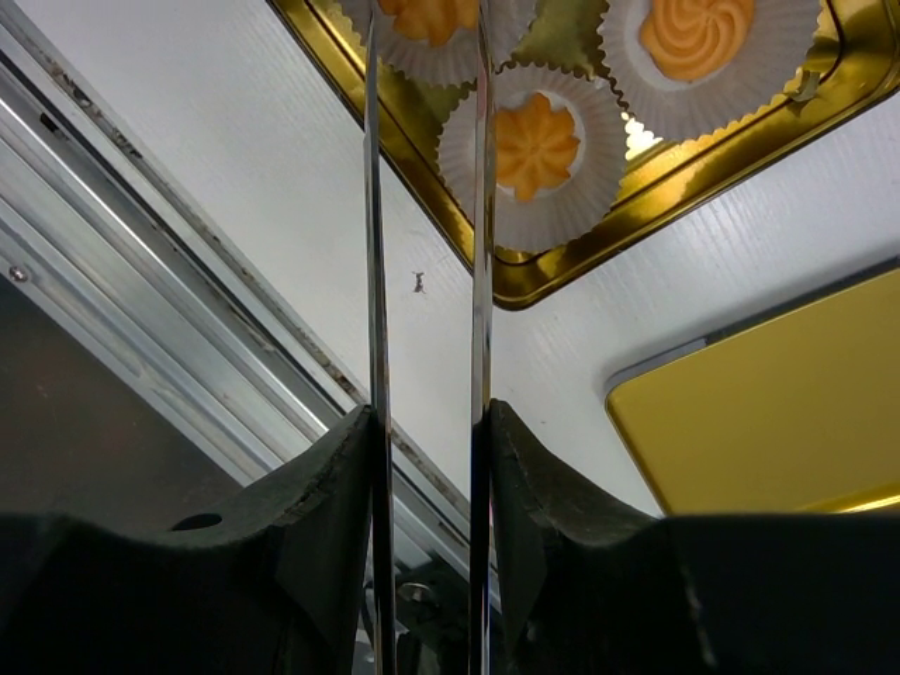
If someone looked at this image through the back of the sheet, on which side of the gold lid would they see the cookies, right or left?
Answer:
right
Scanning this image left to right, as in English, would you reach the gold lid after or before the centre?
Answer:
after
